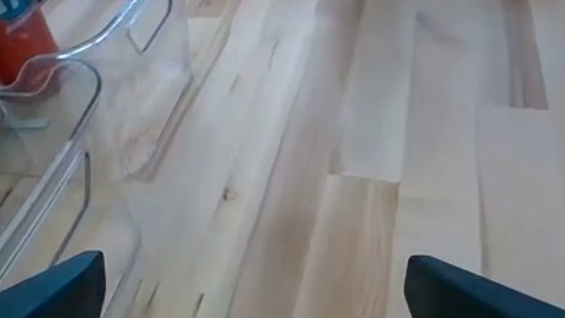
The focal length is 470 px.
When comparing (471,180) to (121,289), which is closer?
(121,289)

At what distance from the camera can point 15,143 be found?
1.022ft

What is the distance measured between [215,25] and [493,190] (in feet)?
0.921

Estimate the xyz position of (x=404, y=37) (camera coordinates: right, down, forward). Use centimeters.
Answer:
(9.6, -9.7, 40.6)

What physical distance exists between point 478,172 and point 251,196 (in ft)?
0.443

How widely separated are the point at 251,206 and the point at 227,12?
0.808ft

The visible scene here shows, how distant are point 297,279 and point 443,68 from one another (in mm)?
209

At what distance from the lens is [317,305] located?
0.238 meters

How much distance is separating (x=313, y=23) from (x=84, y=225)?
0.872 ft

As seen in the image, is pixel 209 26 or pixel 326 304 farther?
pixel 209 26

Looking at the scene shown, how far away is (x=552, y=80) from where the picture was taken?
0.354m

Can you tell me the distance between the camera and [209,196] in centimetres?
29.4

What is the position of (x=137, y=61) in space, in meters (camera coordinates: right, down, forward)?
(-0.092, -0.061, 0.291)

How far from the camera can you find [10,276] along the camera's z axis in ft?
0.837

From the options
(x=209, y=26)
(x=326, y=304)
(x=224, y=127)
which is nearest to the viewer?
(x=326, y=304)

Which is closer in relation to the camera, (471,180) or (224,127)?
(471,180)

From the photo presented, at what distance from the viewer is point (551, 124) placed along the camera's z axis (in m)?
0.323

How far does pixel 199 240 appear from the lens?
0.270m

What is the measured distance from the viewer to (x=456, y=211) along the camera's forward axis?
27.7cm

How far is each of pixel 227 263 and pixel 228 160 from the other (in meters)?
0.082

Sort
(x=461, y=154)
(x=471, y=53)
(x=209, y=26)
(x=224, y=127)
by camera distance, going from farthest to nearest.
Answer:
(x=209, y=26) → (x=471, y=53) → (x=224, y=127) → (x=461, y=154)

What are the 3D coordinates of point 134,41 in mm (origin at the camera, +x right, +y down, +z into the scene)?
(-91, -72, 284)

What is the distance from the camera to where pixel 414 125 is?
0.329m
